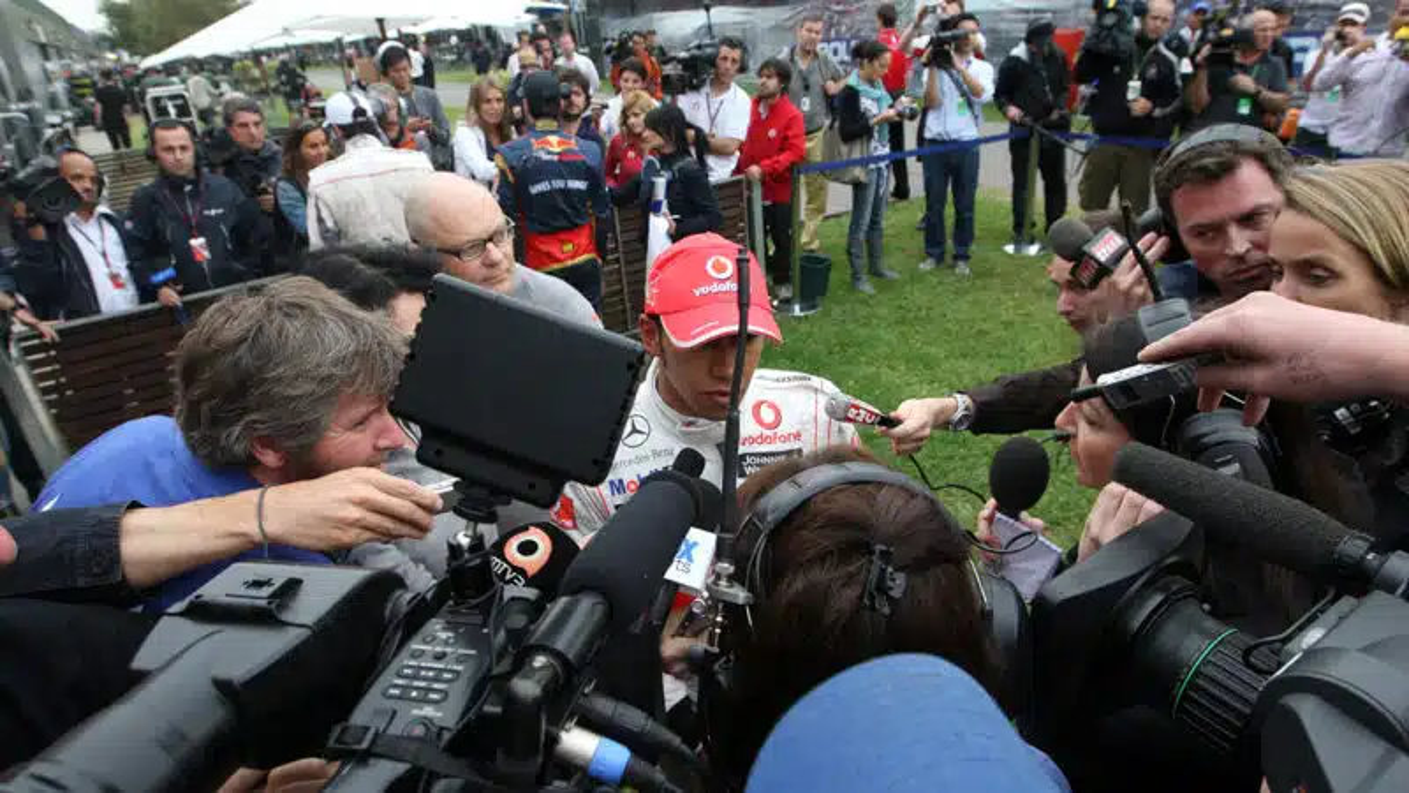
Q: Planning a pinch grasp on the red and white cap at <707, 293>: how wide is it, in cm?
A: 16.5
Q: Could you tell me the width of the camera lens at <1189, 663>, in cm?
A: 8.2
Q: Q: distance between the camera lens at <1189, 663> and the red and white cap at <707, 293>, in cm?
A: 71.7
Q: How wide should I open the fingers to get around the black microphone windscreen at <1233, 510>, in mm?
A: 40
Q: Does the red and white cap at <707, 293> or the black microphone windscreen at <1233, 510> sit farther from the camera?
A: red and white cap
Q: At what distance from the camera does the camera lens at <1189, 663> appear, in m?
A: 0.740
